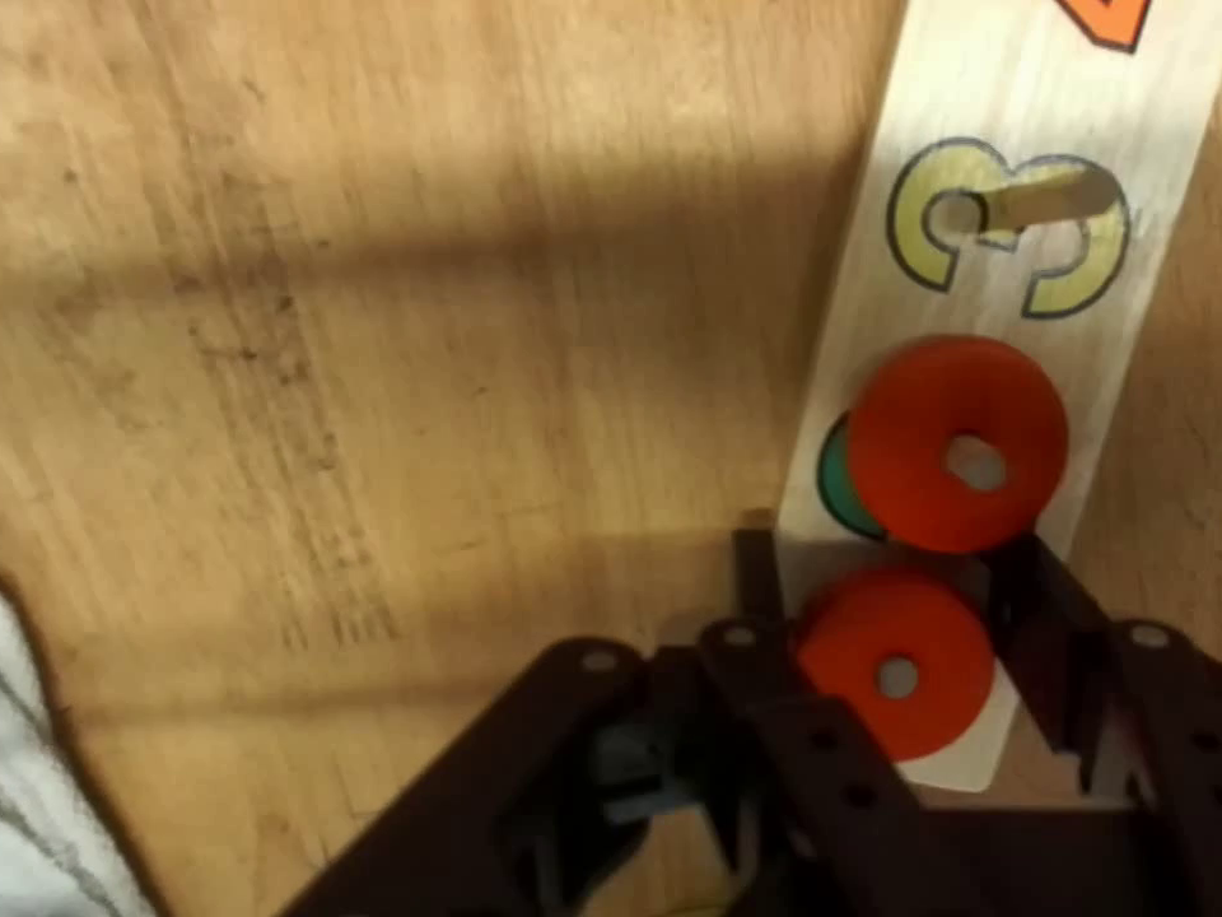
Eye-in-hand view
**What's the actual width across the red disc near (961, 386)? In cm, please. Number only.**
3.6

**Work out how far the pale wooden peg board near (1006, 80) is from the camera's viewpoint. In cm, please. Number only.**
16.1

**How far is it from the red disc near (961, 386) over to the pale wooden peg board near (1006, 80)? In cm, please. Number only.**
5.4

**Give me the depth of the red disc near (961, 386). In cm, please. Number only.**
15.4

